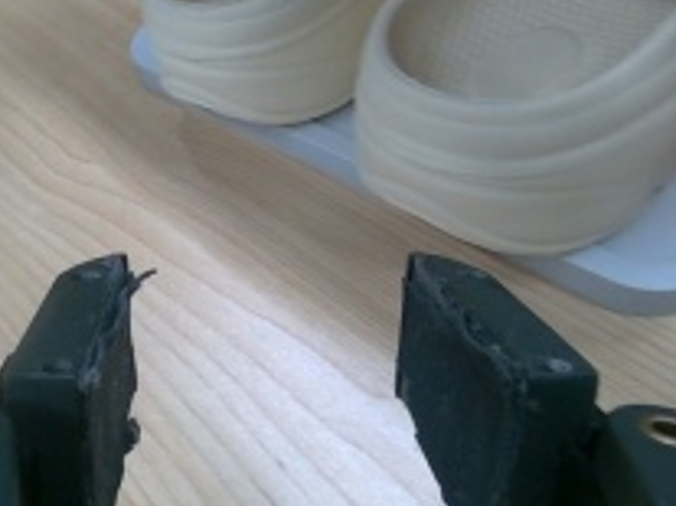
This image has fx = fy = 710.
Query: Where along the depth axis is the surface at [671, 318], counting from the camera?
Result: It's about 21.2 centimeters away.
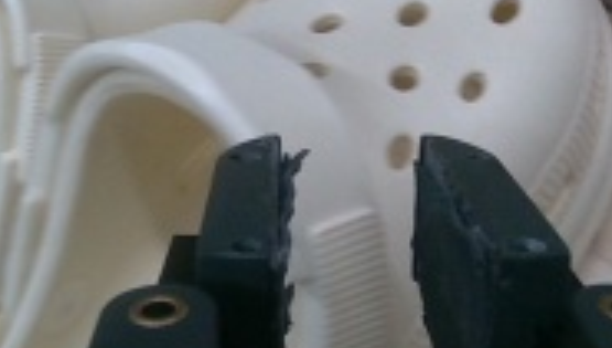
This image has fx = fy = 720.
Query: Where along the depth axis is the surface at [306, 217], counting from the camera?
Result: It's about 10.2 centimeters away.
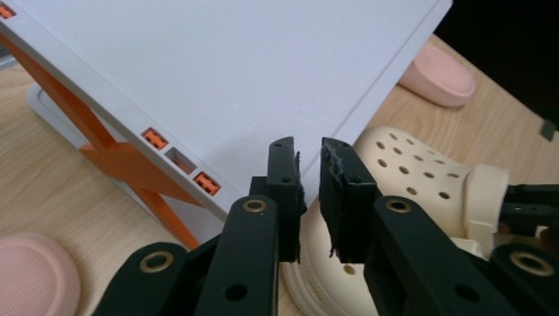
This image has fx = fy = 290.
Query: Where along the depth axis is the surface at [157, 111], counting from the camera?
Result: It's about 11.4 centimeters away.
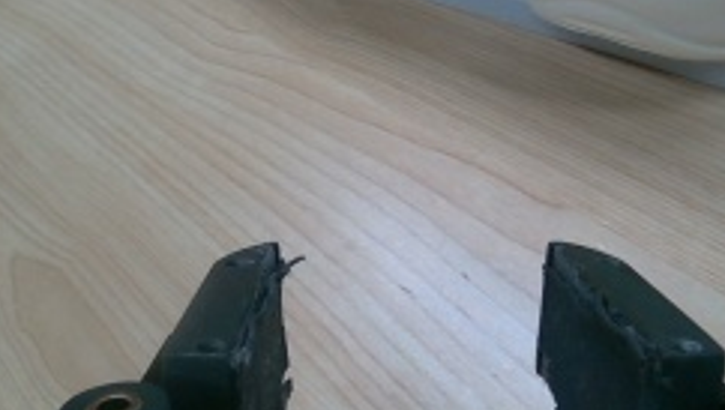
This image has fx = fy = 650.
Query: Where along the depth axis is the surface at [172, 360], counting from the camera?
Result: It's about 7.0 centimeters away.
